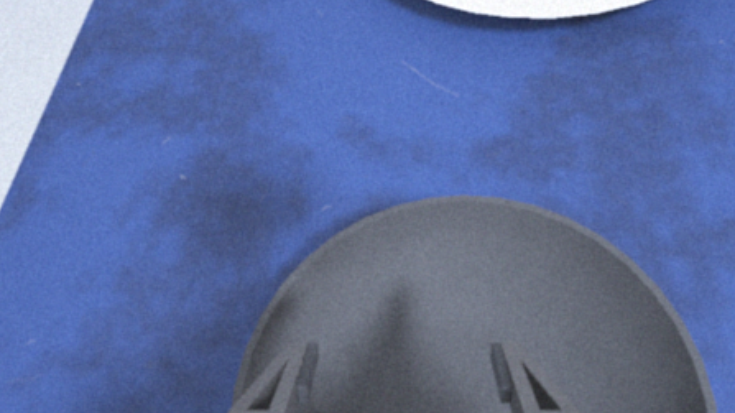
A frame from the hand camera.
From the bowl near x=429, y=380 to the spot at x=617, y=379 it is 0.073m.
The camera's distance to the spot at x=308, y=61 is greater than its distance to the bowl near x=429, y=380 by 0.118m.
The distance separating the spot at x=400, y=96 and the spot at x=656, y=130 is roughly 0.137m.
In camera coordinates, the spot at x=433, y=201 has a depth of 0.216m.
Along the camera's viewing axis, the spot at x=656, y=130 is 0.264m out.
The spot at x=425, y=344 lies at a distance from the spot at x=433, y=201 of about 0.061m.
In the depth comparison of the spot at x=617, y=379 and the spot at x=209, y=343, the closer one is the spot at x=617, y=379.
